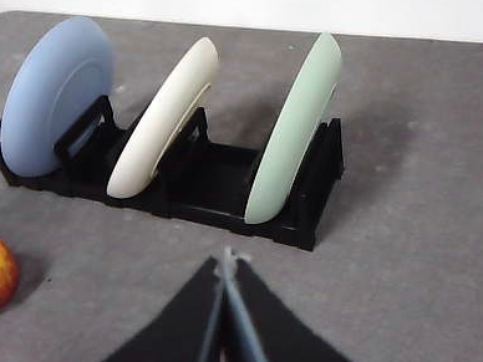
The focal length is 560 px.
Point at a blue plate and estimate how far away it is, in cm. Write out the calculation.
Position in the image: (65, 74)
Opposite edges: (6, 163), (99, 28)
Apparent size = √((99 − 6)² + (163 − 28)²) = 164 px
Physical size ≈ 17.8 cm
Depth = focal length × physical size / apparent size = 560 × 17.8 / 164 = 60.8 cm
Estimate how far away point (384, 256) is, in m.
0.533
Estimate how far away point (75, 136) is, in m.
0.655
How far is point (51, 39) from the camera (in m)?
0.564
